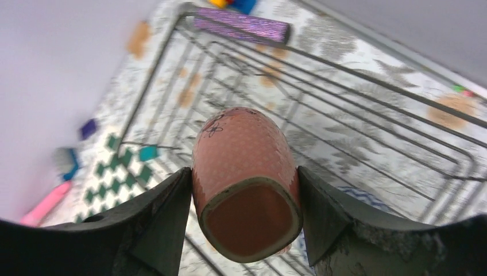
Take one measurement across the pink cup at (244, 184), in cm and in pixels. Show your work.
Physical span ≈ 5.5 cm
Edge pixels: (193, 189), (297, 179)
Apparent span = √((297 - 193)² + (189 - 179)²) = 104 px
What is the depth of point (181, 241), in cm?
12.0
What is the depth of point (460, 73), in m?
0.28
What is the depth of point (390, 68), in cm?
31.4
